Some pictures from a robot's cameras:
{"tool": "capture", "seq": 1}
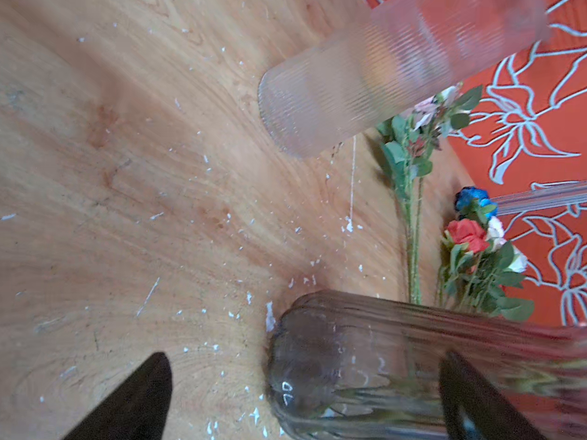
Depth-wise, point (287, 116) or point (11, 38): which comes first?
Point (11, 38).
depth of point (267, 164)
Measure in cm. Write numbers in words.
Twenty-seven centimetres.
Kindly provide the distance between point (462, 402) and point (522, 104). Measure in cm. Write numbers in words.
Seventy-one centimetres.
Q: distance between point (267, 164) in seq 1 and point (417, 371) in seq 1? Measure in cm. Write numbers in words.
Eighteen centimetres.
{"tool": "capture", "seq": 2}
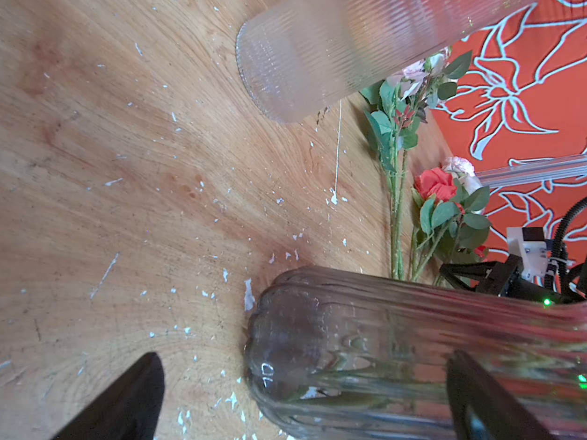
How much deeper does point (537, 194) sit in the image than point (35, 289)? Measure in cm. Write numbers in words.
Sixty-two centimetres.
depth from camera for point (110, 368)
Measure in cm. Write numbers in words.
Sixteen centimetres.
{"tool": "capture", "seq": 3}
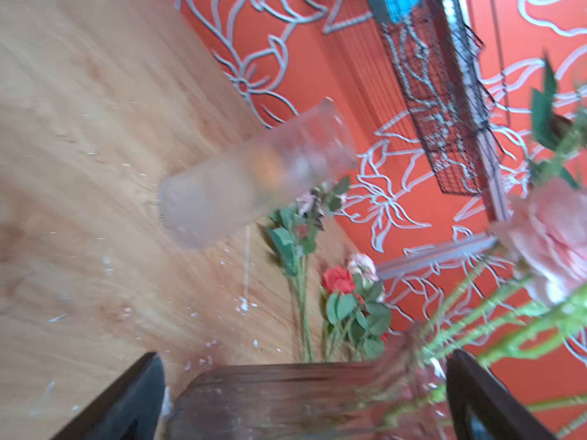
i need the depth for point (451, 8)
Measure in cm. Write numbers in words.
Forty-seven centimetres.
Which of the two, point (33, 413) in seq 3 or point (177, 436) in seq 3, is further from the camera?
Point (177, 436) in seq 3.
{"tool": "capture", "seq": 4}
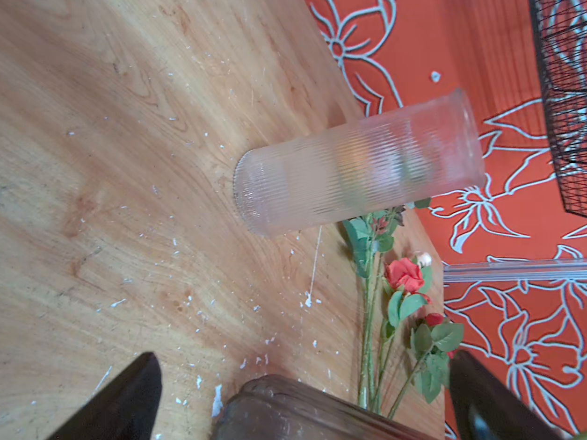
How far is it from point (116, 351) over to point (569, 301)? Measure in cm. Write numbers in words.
Ninety-three centimetres.
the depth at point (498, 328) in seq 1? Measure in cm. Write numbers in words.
Seventeen centimetres.
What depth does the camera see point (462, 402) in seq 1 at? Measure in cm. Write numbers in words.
Eight centimetres.
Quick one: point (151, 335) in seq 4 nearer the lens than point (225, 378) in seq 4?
Yes.
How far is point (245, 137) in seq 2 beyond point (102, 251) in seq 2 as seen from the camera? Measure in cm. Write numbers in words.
Eight centimetres.
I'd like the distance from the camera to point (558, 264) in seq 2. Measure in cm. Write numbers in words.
Forty-one centimetres.
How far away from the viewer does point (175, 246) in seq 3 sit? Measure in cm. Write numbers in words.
Thirty-four centimetres.
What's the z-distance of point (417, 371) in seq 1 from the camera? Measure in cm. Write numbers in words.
Seventeen centimetres.
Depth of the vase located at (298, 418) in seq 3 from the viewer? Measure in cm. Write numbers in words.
Twenty-three centimetres.
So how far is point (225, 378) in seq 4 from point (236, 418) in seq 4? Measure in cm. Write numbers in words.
Three centimetres.
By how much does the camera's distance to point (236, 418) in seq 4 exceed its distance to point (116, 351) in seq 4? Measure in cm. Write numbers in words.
Four centimetres.
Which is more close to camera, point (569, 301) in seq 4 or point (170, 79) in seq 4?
Point (170, 79) in seq 4.
